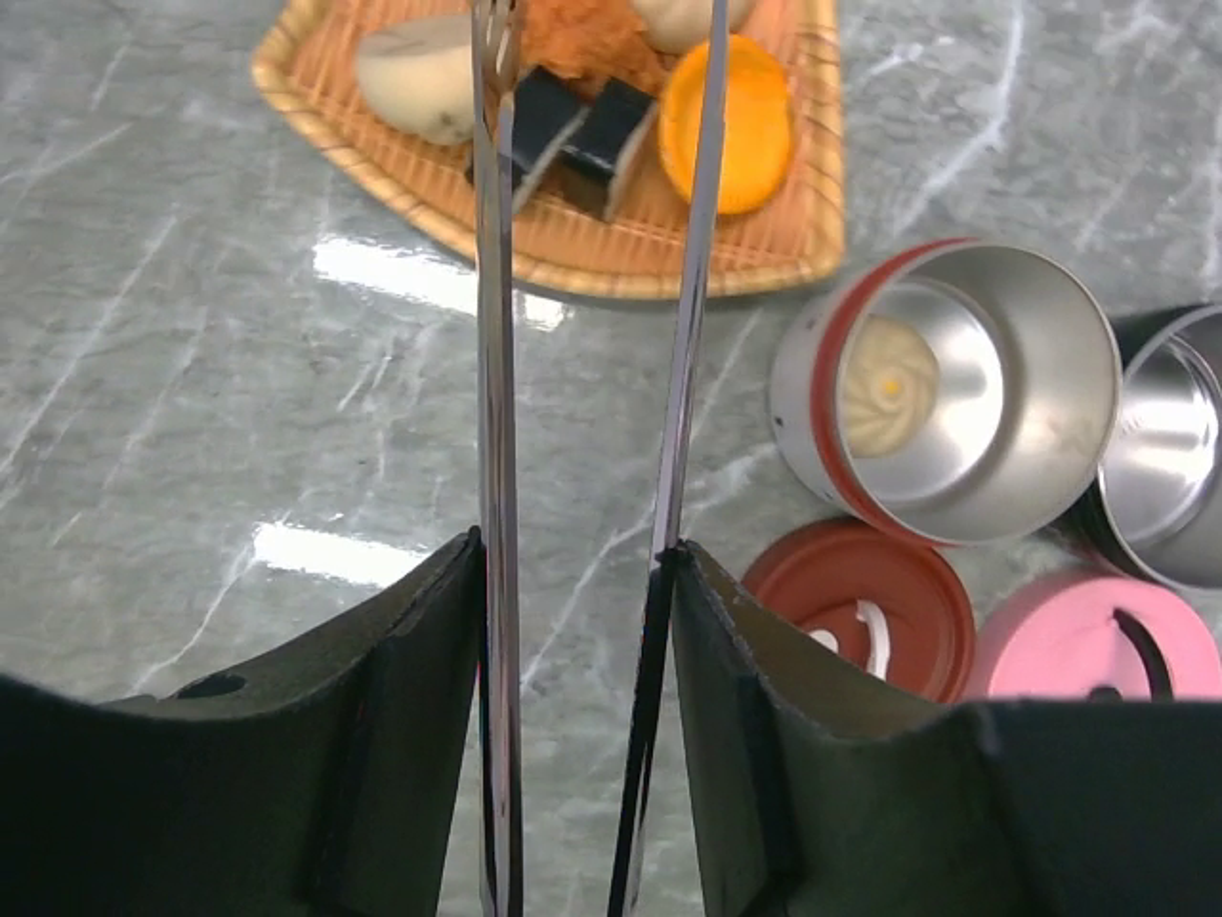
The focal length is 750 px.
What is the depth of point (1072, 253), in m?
0.348
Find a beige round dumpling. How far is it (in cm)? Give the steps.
Position in the image: (888, 386)
Endpoints: (868, 457), (908, 325)
Apparent size = √((908 − 868)² + (457 − 325)²) = 138 px
Physical size ≈ 5.5 cm
Depth = focal length × physical size ÷ apparent size = 750 × 5.5 ÷ 138 = 29.9 cm
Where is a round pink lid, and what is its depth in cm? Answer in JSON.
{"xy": [1075, 631], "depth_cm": 34.8}
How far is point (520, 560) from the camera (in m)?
0.337
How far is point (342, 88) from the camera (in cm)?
28.2
